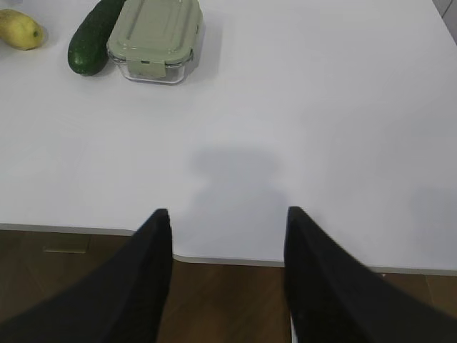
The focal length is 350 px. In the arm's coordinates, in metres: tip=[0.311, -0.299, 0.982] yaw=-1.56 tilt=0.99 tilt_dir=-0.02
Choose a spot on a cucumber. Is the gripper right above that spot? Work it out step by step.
Cucumber: pixel (88, 55)
Where the gripper would land: (210, 322)
Offset right in the picture ≈ -0.157 m
Offset up in the picture ≈ 0.305 m
Picture right, in the arm's axes = (cos(yaw), sin(yaw)) = (cos(-1.56), sin(-1.56)) = (0.011, -1.000)
Picture up, in the arm's axes = (-sin(yaw), cos(yaw)) = (1.000, 0.011)
Move = offset right × picture right + offset up × picture up = -0.157 × (0.011, -1.000) + 0.305 × (1.000, 0.011) = (0.303, 0.160) m
Target = tip + move = (0.311, -0.299) + (0.303, 0.160) = (0.614, -0.139) m
Distance to move = √(0.303² + 0.160²) = 0.343 m
Lined up (within 0.02 m)? 0.343 ≥ 0.02, so no
